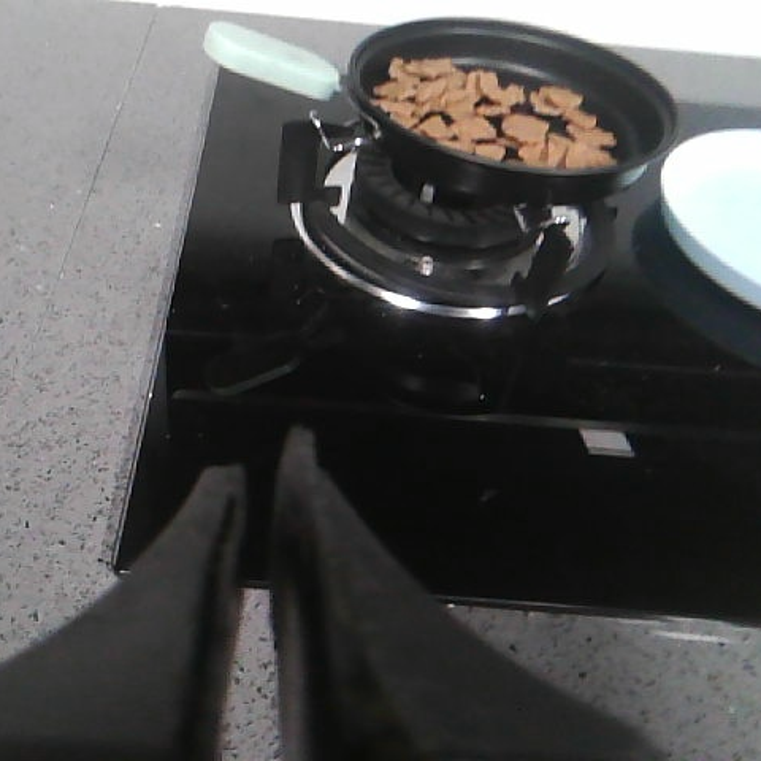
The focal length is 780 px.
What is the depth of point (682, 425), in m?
0.357
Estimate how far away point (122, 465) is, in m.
0.327
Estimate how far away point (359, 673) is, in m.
0.072
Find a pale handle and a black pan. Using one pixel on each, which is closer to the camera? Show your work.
Pale handle: at (270, 56), depth ≈ 34.5 cm
Black pan: at (511, 95), depth ≈ 42.7 cm
Comparison: 34.5 < 42.7
Closer: pale handle
